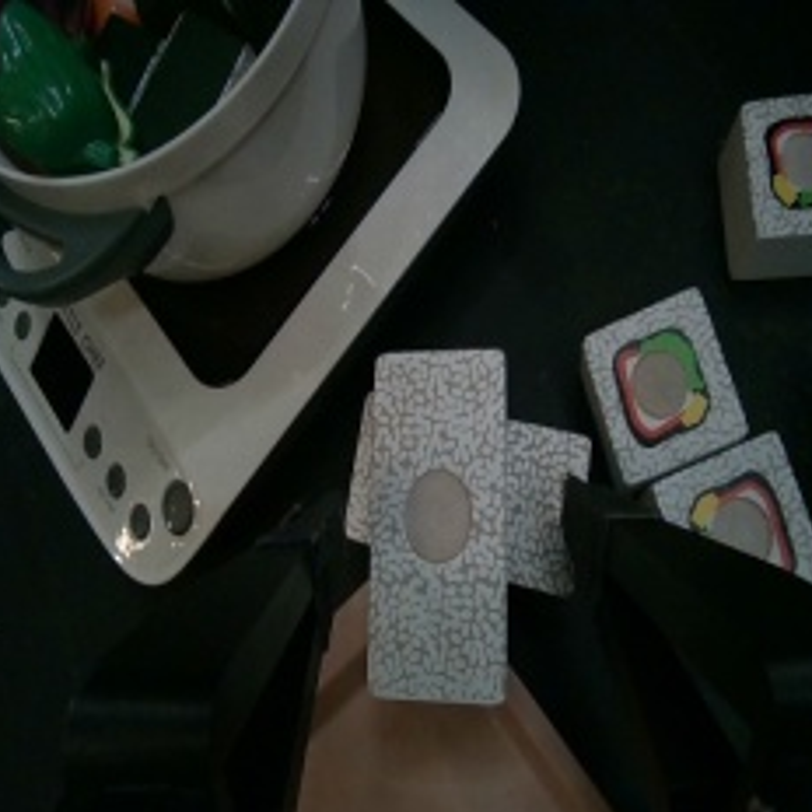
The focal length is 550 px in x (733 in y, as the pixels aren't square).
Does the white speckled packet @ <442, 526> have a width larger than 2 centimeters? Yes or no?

yes

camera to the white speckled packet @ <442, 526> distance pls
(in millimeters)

about 154 millimeters

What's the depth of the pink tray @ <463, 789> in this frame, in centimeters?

about 16.8 centimeters

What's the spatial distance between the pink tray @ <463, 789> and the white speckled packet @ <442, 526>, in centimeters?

about 6.4 centimeters

